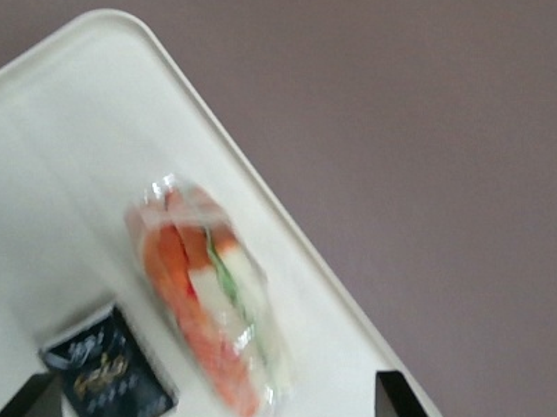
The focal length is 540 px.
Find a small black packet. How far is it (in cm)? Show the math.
Location: (111, 377)
Endpoints: (69, 402), (145, 355)
Apparent size = √((145 − 69)² + (402 − 355)²) = 89 px
Actual size ≈ 5.0 cm
Depth = focal length × actual size ÷ apparent size = 540 × 5.0 ÷ 89 = 30.3 cm
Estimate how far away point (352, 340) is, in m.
0.354
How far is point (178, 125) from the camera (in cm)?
35.7
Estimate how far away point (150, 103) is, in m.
0.357
